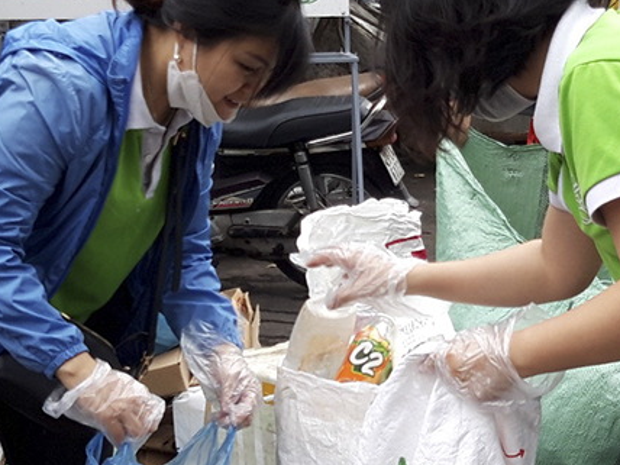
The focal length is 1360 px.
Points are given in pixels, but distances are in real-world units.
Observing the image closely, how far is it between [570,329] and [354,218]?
3.17 feet

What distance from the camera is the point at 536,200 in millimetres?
3197

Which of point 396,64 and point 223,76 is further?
point 223,76

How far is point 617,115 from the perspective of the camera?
139 cm

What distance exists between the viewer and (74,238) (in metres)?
2.04

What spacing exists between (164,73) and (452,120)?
1.86 ft

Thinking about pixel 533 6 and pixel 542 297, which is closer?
pixel 533 6

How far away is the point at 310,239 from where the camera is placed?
7.91ft

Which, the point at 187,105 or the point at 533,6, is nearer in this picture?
the point at 533,6

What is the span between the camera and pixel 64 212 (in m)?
2.03

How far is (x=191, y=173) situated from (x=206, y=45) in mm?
300

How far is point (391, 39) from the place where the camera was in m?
1.57

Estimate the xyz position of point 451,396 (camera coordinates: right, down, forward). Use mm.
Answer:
(183, 213, 1750)

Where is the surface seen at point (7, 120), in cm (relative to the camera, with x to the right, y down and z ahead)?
(-40, -15, 189)

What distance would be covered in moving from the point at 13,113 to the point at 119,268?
0.39m

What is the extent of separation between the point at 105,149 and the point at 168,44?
18 cm

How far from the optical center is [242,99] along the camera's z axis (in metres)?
2.04

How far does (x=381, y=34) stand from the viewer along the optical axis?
1.67 metres

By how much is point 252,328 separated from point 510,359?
91.2 inches

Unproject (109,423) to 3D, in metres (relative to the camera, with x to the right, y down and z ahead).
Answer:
(-0.28, 0.27, 1.94)

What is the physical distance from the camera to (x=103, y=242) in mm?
2120
